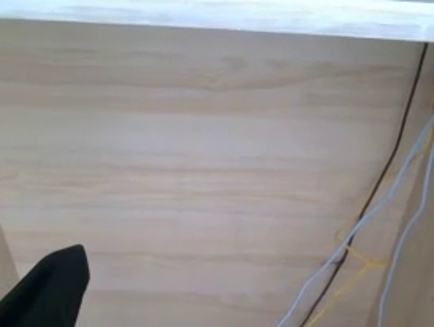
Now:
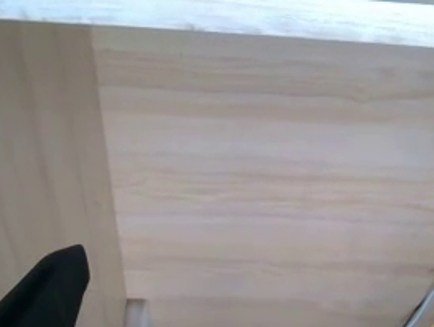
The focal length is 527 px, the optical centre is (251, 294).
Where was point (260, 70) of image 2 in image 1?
[103, 60]
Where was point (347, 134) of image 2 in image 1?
[205, 123]
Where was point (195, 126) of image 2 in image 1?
[51, 115]
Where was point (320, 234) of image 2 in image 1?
[202, 224]
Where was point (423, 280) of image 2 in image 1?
[318, 272]
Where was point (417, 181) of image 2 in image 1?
[287, 171]
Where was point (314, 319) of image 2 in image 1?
[216, 312]
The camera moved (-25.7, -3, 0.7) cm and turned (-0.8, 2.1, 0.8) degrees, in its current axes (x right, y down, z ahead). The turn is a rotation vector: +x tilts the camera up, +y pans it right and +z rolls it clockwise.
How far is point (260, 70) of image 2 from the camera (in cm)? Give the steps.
Same point in image 1: (103, 60)
Lens distortion: small
With the camera's turn undone = (103, 60) rotated by (0.8, -2.1, -0.8) degrees = (78, 51)
Disparity in x = 78 - 260 = -182 px
Pixels from centre = 78 - 251 = -173 px
Depth = (focal length * move right - pixels from centre * move ahead) / disparity = (527 * (-25.7) - (-173) * 0.7) / (-182) = (-13543.9 - (-121.1)) / (-182) = -13422.8 / (-182) = 73.8 cm
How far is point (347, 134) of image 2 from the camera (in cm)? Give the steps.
Same point in image 1: (205, 123)
Lens distortion: small
With the camera's turn undone = (205, 123) rotated by (0.8, -2.1, -0.8) degrees = (183, 115)
Disparity in x = 183 - 347 = -164 px
Pixels from centre = 183 - 251 = -68 px
Depth = (focal length * move right - pixels from centre * move ahead) / disparity = (527 * (-25.7) - (-68) * 0.7) / (-164) = (-13543.9 - (-47.6)) / (-164) = -13496.3 / (-164) = 82.3 cm
